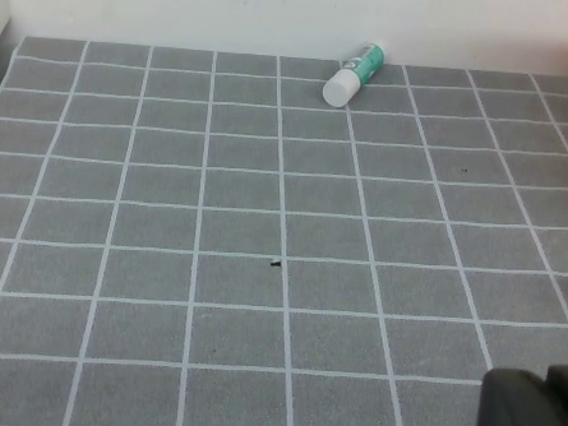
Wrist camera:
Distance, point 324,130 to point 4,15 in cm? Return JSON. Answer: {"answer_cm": 23.7}
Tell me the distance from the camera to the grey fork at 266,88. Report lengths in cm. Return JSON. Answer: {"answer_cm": null}
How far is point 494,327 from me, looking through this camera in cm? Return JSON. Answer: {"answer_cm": 38.4}
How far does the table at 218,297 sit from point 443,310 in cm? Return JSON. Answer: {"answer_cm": 11.1}
